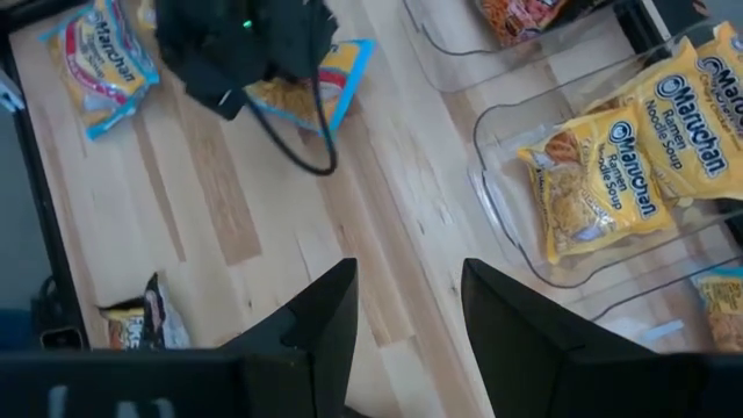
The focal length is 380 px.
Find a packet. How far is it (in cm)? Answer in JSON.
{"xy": [101, 62], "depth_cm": 42.7}
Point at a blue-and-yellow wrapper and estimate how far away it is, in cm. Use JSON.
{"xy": [282, 98], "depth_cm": 41.3}
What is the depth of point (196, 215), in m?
0.449
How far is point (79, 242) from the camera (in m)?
0.453
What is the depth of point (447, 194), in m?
0.432
